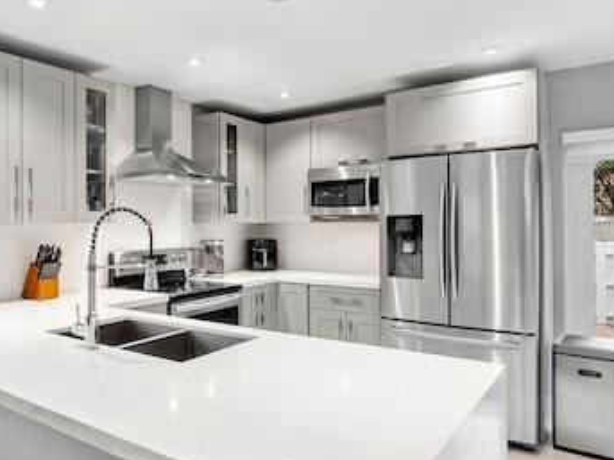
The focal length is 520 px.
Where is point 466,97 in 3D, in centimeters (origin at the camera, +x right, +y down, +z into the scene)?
(102, -88, 362)

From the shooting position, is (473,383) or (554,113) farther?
(554,113)

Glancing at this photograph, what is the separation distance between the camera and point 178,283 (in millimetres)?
3796

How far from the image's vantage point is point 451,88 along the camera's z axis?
3.66 m

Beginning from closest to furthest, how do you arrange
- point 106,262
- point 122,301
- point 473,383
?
point 473,383, point 122,301, point 106,262

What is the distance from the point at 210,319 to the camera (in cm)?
360

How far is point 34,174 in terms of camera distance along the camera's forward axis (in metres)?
2.78

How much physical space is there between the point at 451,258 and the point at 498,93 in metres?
1.09

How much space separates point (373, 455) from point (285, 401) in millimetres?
337

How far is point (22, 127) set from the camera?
8.86 feet

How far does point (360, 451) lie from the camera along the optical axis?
108 centimetres

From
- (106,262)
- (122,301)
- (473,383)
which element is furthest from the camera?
(106,262)

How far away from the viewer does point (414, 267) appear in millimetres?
3710

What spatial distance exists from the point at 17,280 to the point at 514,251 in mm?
3068

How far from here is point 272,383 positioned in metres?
1.50

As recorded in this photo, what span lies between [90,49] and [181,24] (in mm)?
677

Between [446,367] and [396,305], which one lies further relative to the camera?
[396,305]

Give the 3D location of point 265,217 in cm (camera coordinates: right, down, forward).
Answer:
(-40, -12, 471)

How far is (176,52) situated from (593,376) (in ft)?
10.2

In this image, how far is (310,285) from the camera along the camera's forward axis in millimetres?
4211

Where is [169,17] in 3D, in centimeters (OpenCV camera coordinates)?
(-70, -107, 250)

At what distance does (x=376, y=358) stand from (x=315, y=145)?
2.90 metres
